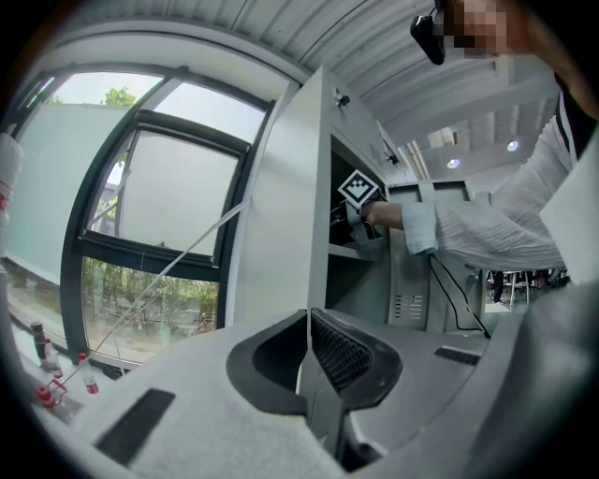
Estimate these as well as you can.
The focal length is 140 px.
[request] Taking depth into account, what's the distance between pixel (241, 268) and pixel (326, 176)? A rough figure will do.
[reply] 16 inches
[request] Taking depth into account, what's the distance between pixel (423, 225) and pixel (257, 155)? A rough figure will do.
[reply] 35 inches
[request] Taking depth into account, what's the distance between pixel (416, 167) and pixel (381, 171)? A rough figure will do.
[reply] 228 inches
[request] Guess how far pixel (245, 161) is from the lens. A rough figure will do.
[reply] 34 inches
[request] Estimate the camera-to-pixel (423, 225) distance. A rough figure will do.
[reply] 9 inches
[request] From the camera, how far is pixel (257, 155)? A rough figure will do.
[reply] 31 inches
